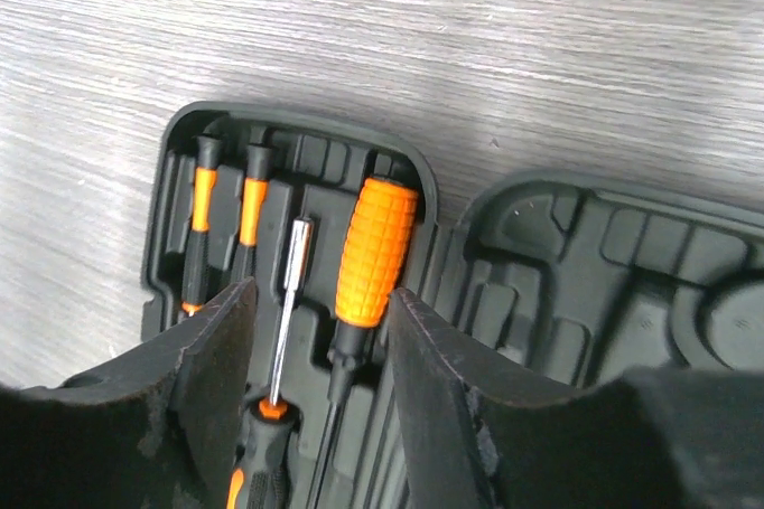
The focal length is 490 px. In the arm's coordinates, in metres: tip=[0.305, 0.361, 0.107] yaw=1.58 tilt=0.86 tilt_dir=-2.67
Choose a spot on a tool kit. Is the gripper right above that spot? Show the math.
Tool kit: at (605, 276)
Spot straight below the gripper: (385, 267)
Offset right in the picture: about 0.080 m
Offset up in the picture: about 0.001 m
Picture right, in the arm's axes = (cos(yaw), sin(yaw)) = (cos(1.58), sin(1.58)) = (-0.009, 1.000)
Picture up, in the arm's axes = (-sin(yaw), cos(yaw)) = (-1.000, -0.009)
Move = offset right * picture right + offset up * picture up = 0.080 * (-0.009, 1.000) + 0.001 * (-1.000, -0.009) = (-0.002, 0.080) m
New position = tip + move = (0.305, 0.361) + (-0.002, 0.080) = (0.303, 0.441) m
Distance to move = sqrt((-0.002)^2 + 0.080^2) = 0.080 m
Lined up (within 0.02 m)? 0.080 >= 0.02, so no
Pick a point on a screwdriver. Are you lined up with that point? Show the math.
Screwdriver: at (384, 211)
Spot straight below the gripper: (385, 267)
Offset right in the picture: about -0.001 m
Offset up in the picture: about 0.022 m
Picture right, in the arm's axes = (cos(yaw), sin(yaw)) = (cos(1.58), sin(1.58)) = (-0.009, 1.000)
Picture up, in the arm's axes = (-sin(yaw), cos(yaw)) = (-1.000, -0.009)
Move = offset right * picture right + offset up * picture up = -0.001 * (-0.009, 1.000) + 0.022 * (-1.000, -0.009) = (-0.022, -0.001) m
New position = tip + move = (0.305, 0.361) + (-0.022, -0.001) = (0.283, 0.360) m
Distance to move = sqrt((-0.022)^2 + (-0.001)^2) = 0.022 m
Lined up (within 0.02 m)? 0.022 >= 0.02, so no
